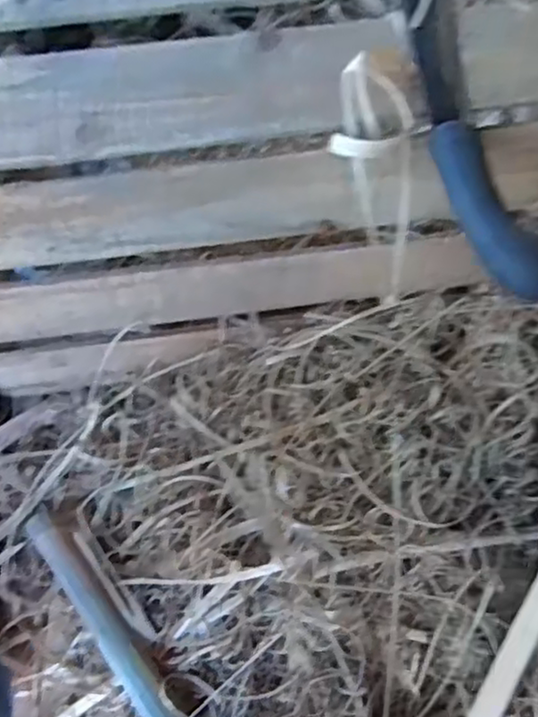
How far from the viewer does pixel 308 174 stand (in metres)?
0.55

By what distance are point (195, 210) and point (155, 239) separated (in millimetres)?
51

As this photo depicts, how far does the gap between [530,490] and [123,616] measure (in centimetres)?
46.3

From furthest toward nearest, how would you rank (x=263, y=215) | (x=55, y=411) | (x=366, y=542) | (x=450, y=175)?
(x=55, y=411) → (x=366, y=542) → (x=263, y=215) → (x=450, y=175)

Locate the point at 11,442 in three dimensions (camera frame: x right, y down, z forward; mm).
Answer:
(-306, 108, 800)

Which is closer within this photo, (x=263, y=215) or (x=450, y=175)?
(x=450, y=175)

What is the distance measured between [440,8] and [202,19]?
0.61m

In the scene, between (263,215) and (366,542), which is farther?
(366,542)

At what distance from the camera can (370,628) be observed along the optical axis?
636 millimetres

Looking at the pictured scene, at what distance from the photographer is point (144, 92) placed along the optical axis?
54.1 centimetres

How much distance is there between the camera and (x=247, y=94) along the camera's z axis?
0.54 metres

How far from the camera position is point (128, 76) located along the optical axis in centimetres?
54.1

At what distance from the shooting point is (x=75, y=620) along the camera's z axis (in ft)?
2.40

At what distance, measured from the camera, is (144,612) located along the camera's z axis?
0.70 metres

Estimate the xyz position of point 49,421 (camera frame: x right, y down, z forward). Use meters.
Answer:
(-0.262, 0.083, 0.810)

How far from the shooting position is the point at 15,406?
0.85 m

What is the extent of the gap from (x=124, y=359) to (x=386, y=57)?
41.2 cm

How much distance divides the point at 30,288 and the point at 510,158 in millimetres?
433

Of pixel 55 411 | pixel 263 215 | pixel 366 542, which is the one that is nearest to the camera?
pixel 263 215

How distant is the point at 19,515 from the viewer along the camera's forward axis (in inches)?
29.84

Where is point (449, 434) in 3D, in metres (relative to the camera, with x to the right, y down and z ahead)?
(0.186, 0.085, 0.691)

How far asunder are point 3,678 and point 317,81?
0.59 meters
